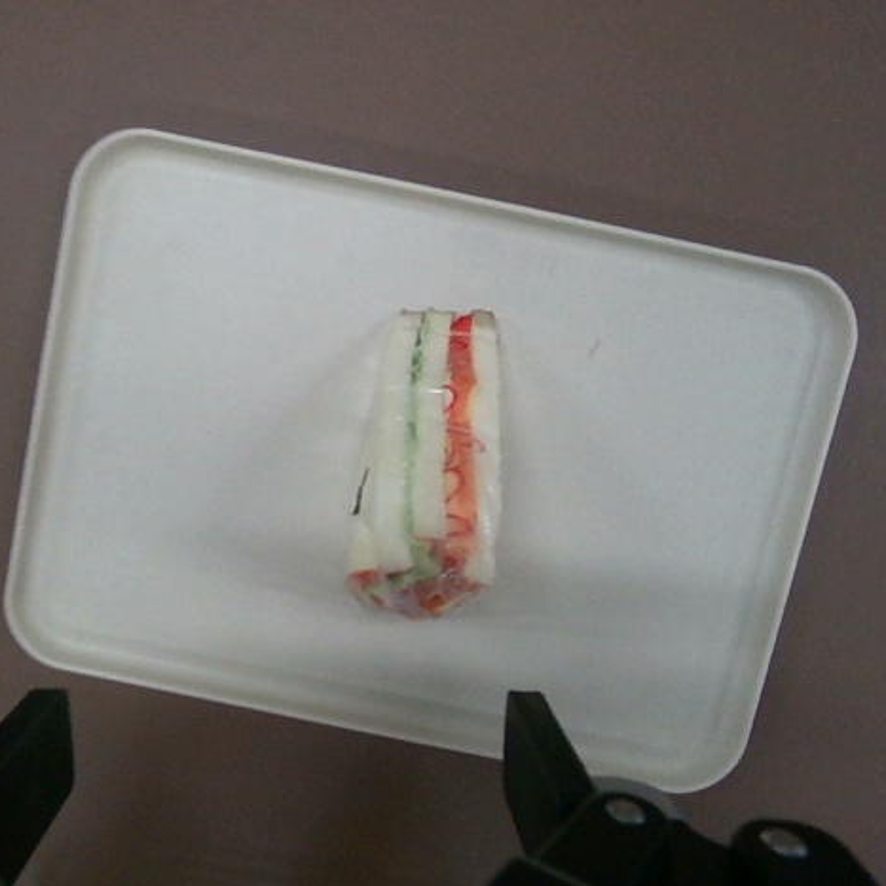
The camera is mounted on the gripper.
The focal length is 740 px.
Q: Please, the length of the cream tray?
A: 379 millimeters.
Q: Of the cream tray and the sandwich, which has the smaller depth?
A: The sandwich.
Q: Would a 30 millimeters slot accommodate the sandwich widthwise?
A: No.
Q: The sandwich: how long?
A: 141 millimeters.
